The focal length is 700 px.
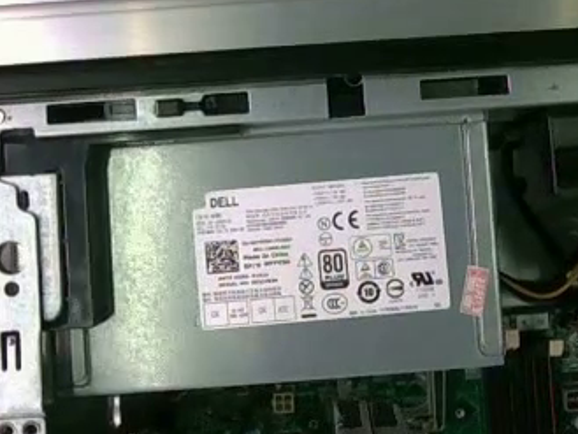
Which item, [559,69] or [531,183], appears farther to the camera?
[531,183]

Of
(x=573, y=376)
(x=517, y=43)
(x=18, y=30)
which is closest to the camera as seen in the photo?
(x=517, y=43)

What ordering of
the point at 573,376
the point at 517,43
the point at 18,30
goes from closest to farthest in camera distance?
the point at 517,43 → the point at 573,376 → the point at 18,30

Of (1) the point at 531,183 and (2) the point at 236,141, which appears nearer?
(2) the point at 236,141

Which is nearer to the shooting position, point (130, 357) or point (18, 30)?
point (130, 357)

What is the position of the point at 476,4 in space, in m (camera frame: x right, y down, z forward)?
(0.103, -0.116, 0.368)

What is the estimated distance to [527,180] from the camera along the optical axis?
361mm

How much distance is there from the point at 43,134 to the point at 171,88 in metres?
0.040

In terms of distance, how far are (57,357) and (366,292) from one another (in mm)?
97

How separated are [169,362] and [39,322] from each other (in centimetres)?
4.0

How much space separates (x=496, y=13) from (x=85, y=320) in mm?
274

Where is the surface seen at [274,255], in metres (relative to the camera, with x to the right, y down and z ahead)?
(-0.004, 0.012, 0.217)

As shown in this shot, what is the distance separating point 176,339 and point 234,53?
89 millimetres

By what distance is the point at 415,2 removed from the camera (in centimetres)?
36.9

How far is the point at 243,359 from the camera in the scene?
219 millimetres

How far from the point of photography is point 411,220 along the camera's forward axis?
215 mm

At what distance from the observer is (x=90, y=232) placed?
0.692 ft

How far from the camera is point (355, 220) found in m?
0.216

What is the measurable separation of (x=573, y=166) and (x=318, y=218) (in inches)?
3.27

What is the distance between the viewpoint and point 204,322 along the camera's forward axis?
219 mm

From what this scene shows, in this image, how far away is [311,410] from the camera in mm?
356

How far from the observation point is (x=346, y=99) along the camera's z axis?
20.6 centimetres

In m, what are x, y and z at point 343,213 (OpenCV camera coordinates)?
(0.017, -0.001, 0.216)
